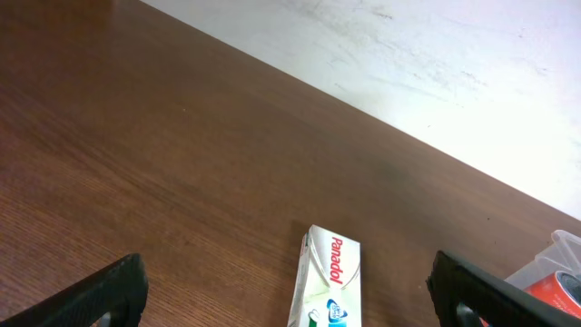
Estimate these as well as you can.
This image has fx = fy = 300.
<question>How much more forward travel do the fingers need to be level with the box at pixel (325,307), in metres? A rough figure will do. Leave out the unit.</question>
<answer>0.08</answer>
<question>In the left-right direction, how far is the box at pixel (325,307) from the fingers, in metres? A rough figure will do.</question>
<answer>right: 0.03</answer>
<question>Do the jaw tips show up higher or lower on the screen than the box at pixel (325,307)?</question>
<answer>higher</answer>
